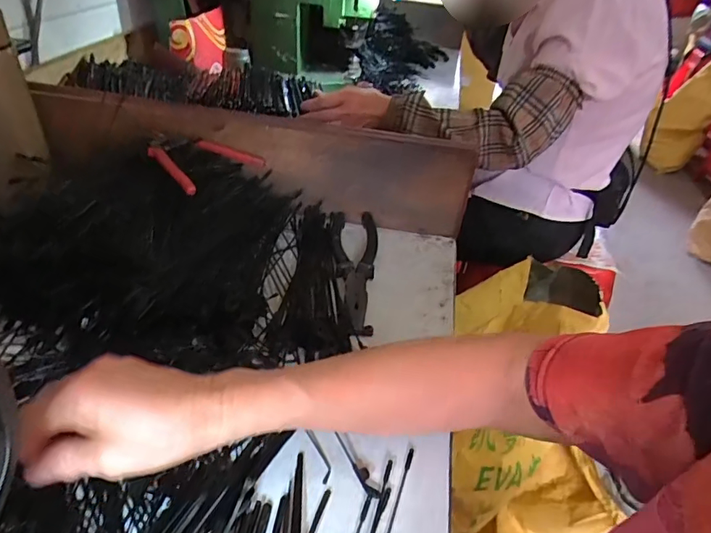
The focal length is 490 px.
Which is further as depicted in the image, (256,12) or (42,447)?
(256,12)

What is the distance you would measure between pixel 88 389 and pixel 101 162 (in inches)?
17.09

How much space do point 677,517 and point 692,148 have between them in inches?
104.02

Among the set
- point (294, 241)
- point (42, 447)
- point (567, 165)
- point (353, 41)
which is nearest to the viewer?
point (42, 447)

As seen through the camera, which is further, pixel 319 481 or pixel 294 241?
pixel 294 241

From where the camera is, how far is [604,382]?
271mm

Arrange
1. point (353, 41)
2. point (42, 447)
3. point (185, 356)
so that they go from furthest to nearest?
point (353, 41), point (185, 356), point (42, 447)

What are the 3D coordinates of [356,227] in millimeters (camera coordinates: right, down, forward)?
(1, -49, 598)

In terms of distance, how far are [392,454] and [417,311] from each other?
0.165 meters

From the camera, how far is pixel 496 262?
3.309 feet

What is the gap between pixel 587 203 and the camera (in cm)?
91.2

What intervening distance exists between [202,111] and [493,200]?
0.590 metres

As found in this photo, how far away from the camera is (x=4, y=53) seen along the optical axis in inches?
17.10

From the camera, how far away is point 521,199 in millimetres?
910

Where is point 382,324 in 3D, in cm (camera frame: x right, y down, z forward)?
(2.5, 5.5, 46.1)

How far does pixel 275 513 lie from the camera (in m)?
0.315

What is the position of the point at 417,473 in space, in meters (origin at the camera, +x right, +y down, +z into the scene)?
(0.044, 0.147, 0.345)

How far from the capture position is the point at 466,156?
54.0 centimetres

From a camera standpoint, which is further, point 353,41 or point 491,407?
point 353,41

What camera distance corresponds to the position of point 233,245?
49.9 cm

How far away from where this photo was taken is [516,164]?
75.8cm

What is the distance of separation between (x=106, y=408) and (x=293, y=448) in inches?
5.75

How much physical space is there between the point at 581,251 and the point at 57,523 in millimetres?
948
